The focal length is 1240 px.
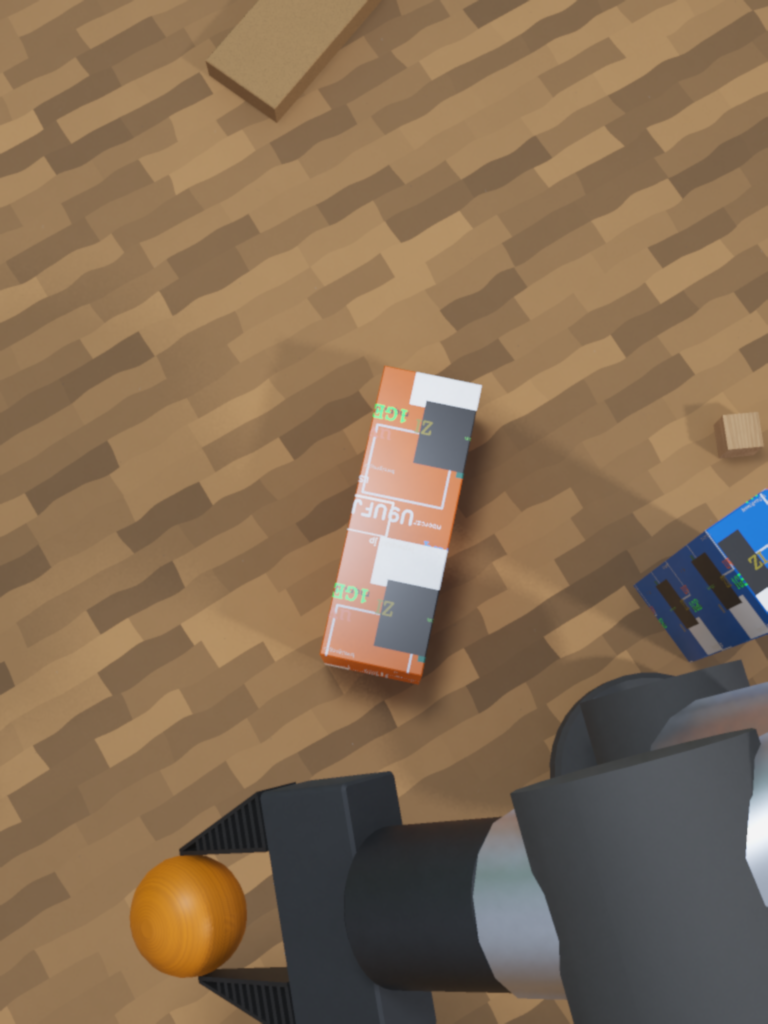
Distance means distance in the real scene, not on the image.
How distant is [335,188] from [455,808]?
486 millimetres

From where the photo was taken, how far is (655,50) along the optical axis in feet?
3.296

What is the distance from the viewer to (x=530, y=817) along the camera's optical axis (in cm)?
48.8

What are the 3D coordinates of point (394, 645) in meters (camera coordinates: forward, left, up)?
(0.825, -0.007, -0.089)

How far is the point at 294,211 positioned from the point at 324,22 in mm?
155

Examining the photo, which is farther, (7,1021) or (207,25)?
(207,25)

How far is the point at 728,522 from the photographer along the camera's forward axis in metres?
0.708

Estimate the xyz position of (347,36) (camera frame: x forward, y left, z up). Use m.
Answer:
(1.000, 0.030, 0.385)

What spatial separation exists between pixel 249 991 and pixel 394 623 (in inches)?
10.67

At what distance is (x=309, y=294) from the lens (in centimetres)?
96.1

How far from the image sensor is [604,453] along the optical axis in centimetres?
93.4

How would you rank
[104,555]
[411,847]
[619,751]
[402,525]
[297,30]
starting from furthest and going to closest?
1. [297,30]
2. [104,555]
3. [402,525]
4. [619,751]
5. [411,847]

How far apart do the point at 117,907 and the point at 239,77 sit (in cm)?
63.4

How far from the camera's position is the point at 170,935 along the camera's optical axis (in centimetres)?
63.7

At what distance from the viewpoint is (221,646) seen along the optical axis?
2.965 feet

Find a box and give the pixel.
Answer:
[400,525]

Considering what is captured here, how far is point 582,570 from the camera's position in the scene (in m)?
0.915

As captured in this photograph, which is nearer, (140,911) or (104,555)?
(140,911)
